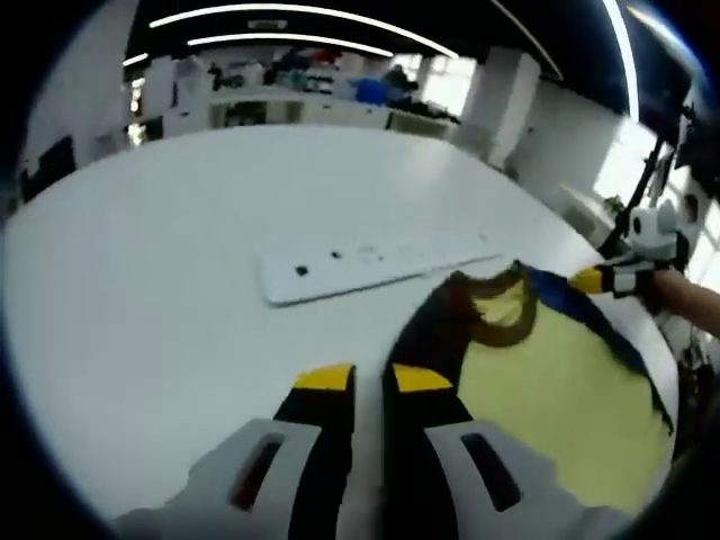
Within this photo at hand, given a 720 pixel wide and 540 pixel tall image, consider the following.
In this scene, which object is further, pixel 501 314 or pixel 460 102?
pixel 460 102

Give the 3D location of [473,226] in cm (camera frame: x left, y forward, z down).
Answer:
(-14.1, 30.3, -5.1)

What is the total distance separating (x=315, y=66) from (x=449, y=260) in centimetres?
586.0

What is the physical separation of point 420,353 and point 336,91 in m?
2.72

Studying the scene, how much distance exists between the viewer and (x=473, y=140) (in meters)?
1.98

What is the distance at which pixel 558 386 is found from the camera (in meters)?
0.13

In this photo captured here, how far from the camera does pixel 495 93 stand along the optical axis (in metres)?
2.72

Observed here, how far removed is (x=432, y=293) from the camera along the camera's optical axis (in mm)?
178

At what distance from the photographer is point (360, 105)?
1.69 metres

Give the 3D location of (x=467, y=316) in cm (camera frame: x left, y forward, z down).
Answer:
(-7.3, 16.7, 4.0)

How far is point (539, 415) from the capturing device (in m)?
0.11

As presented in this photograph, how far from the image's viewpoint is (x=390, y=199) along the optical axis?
1.004 ft

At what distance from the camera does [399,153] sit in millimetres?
511

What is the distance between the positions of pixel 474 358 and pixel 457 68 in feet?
18.00

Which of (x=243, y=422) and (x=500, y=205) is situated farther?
(x=500, y=205)

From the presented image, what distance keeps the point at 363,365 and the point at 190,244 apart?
0.18m

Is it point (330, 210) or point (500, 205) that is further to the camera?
point (500, 205)

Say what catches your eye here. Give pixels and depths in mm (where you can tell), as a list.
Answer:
- garment (551, 383): 133 mm
- flat white board (371, 264): 203 mm
- white table (146, 281)
- brown collar (495, 321): 172 mm
